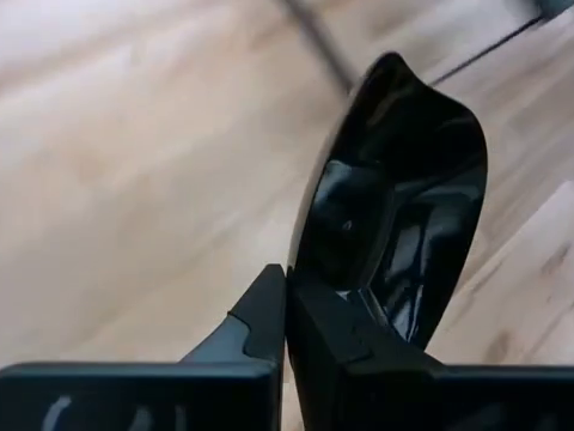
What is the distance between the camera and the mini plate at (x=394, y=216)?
~13.6 centimeters

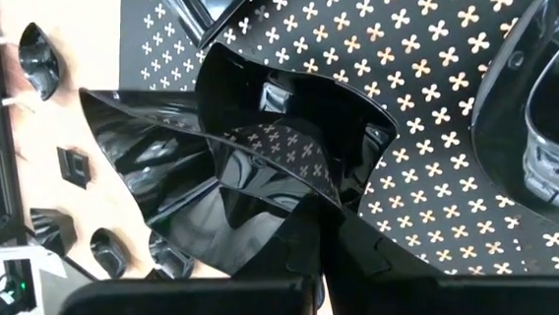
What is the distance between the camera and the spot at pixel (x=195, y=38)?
~16.2 centimeters

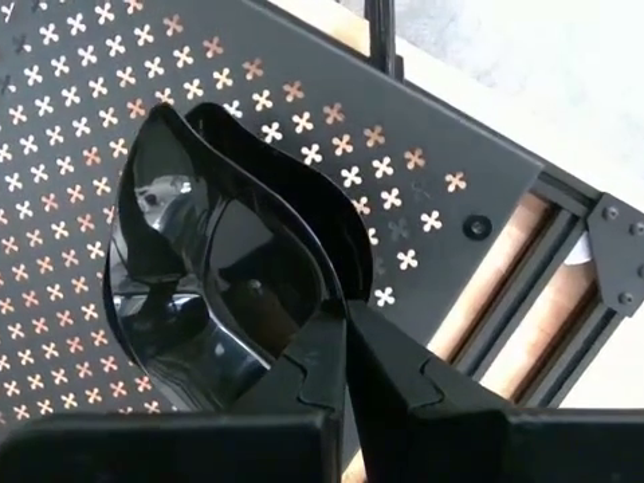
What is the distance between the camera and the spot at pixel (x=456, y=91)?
~27.3 centimeters

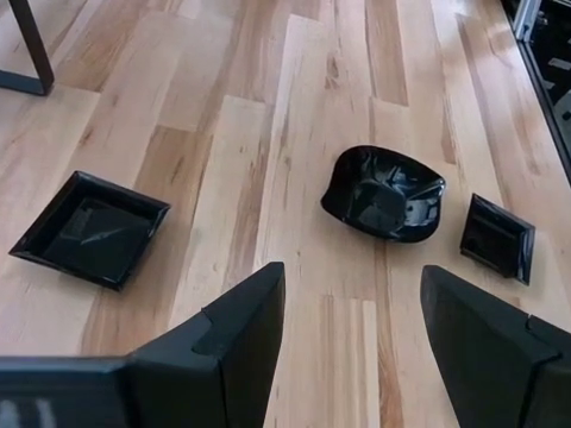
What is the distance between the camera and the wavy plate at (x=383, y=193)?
~28.1 centimeters

